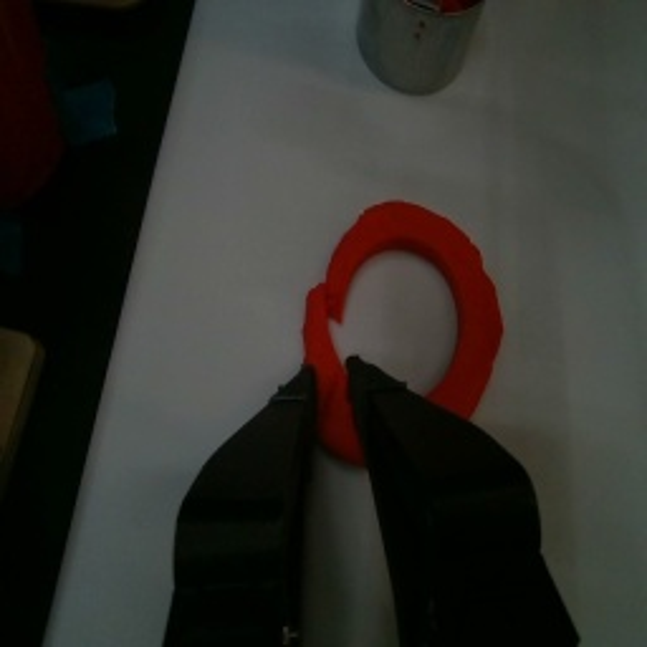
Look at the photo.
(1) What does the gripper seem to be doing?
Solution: It seems to be grasping, or about to grasp, one side of a red ring-shaped object.
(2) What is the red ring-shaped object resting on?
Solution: It is resting on a flat white surface.
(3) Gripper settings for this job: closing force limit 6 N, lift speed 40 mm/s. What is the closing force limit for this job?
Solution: The closing force limit is 6 N.
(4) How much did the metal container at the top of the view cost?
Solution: The photo can't show what the metal container cost, so I can't tell.
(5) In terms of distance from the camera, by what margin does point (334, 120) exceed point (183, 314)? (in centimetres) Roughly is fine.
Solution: 3 cm
